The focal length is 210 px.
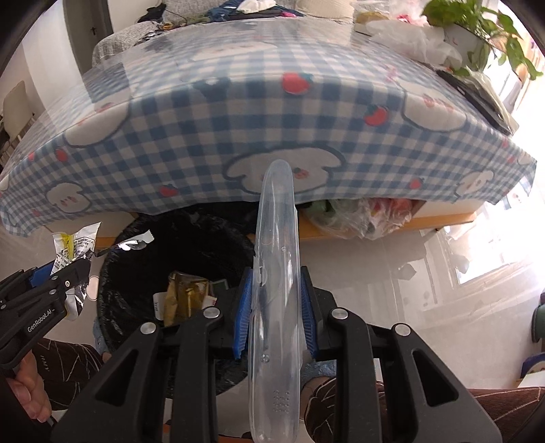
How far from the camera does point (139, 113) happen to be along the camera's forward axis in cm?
13.1

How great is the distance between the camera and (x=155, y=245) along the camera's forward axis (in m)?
0.330

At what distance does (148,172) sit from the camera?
193mm

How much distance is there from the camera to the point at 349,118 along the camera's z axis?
0.160 m

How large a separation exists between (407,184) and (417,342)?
25.1cm

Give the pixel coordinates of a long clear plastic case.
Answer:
[276,273]

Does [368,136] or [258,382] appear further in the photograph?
[368,136]

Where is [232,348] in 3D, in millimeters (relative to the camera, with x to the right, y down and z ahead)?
(-16, 44, 62)

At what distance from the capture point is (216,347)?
2.44 inches

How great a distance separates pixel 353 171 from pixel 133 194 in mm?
268

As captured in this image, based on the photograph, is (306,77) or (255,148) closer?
(306,77)

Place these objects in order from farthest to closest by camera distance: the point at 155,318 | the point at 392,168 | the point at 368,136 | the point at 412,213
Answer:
the point at 412,213, the point at 155,318, the point at 392,168, the point at 368,136

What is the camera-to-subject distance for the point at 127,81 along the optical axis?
0.511 ft

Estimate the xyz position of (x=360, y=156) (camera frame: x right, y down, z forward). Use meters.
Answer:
(0.087, -0.069, 0.202)

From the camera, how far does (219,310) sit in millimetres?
76

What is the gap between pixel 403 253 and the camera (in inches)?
24.75

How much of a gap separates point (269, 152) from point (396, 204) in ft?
1.051

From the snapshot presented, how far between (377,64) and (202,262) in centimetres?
43.2
